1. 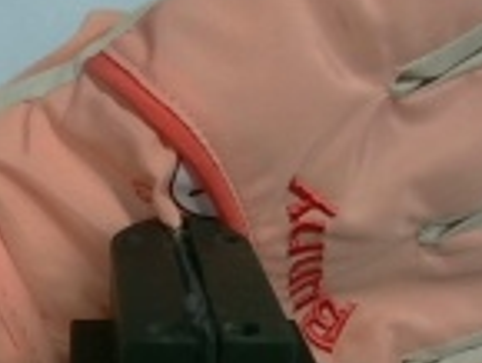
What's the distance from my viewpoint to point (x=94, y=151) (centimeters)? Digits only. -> 11.8
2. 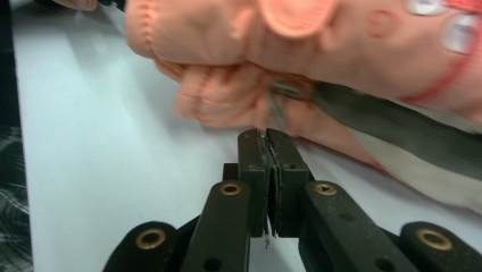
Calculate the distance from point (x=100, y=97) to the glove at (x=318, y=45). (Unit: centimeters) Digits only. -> 14.3
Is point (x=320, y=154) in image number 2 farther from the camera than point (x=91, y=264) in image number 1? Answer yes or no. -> yes
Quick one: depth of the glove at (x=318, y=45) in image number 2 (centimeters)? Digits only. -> 8.4
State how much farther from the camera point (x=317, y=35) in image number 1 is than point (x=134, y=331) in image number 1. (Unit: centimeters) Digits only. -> 5.3
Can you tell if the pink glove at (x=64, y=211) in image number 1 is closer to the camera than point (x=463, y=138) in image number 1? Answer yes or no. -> yes
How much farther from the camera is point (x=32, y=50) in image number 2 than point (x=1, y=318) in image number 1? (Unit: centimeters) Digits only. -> 9.3
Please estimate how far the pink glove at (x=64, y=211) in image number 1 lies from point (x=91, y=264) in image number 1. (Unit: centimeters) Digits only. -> 0.9
